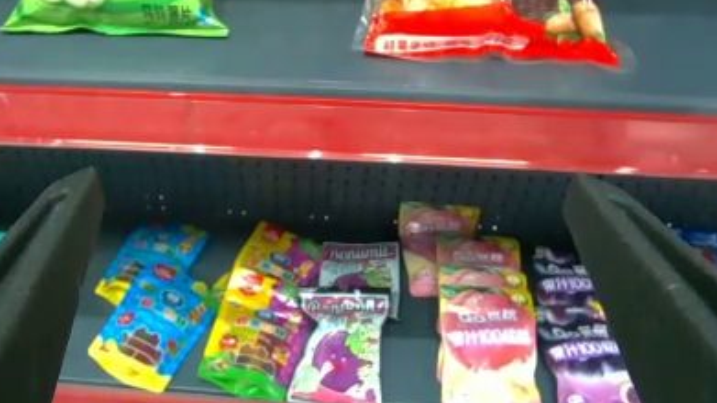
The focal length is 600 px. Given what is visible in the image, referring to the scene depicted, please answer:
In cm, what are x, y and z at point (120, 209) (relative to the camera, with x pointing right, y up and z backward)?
(-35.4, -1.3, -85.4)

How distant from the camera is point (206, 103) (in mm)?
386

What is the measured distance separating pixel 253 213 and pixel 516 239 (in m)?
0.375

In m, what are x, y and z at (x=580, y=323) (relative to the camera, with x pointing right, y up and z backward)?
(0.271, -0.152, -0.769)

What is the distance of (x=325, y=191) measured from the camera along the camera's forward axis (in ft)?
2.764

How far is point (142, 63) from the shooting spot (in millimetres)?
405

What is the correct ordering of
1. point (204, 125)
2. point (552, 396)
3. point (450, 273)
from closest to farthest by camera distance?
point (204, 125), point (552, 396), point (450, 273)

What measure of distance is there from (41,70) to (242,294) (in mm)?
416

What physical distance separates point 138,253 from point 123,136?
41.8cm

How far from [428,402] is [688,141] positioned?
40.3 centimetres

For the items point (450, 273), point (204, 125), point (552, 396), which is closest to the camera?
point (204, 125)

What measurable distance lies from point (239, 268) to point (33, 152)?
328 mm

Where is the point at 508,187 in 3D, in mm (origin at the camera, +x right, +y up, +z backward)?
(202, 17, -845)

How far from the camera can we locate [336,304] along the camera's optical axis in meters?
0.734

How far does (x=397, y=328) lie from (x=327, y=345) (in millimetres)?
103

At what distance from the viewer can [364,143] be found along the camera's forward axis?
398 mm

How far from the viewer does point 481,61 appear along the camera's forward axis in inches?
17.09

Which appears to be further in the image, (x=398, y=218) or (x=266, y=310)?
(x=398, y=218)

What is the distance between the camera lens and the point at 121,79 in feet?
1.269

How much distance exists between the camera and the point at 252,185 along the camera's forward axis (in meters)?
0.835

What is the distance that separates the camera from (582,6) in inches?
17.04

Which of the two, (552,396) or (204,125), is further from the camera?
(552,396)
